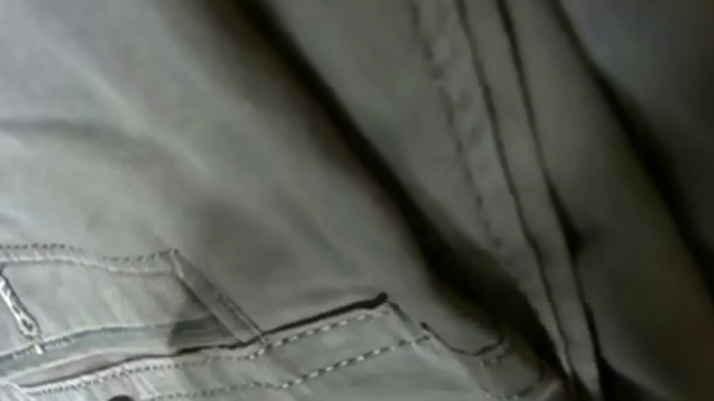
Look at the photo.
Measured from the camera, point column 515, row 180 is 7.2 centimetres away.
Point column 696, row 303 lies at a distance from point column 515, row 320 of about 2.2 centimetres.
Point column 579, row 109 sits 6.8 centimetres from the camera.
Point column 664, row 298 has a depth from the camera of 7.1 centimetres.
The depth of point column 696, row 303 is 7.1 centimetres.
